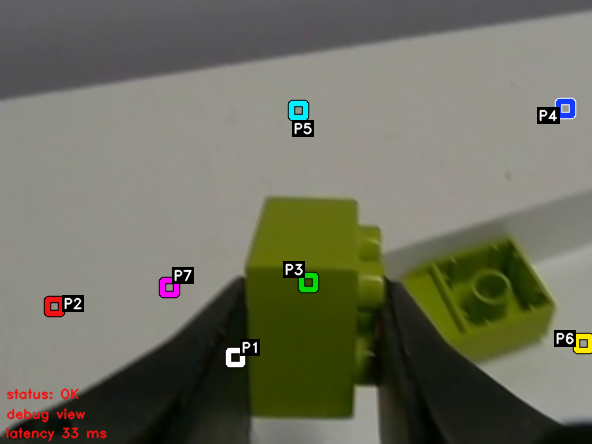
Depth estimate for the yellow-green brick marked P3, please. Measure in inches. 4.9 inches
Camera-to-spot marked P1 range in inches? 4.5 inches
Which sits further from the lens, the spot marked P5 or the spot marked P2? The spot marked P5
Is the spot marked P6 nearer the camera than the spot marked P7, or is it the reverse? The spot marked P6
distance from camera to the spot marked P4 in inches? 13.0 inches
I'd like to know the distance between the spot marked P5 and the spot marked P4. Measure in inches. 4.9 inches
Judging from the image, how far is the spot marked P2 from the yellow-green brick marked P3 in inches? 7.4 inches
